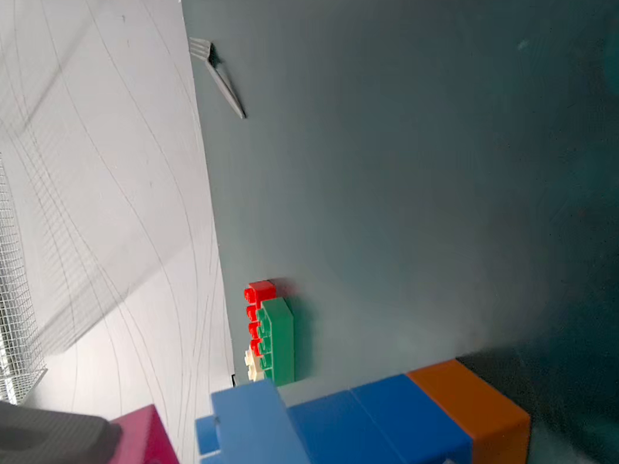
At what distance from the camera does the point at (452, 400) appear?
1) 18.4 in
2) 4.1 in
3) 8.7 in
2)
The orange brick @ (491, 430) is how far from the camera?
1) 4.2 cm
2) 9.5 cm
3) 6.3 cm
2)
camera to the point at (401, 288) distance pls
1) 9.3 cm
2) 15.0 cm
2)
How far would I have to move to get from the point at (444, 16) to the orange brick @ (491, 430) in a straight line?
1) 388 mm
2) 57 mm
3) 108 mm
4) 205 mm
3)
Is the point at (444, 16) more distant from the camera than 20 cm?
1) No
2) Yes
1)
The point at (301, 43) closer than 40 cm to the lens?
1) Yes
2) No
1)
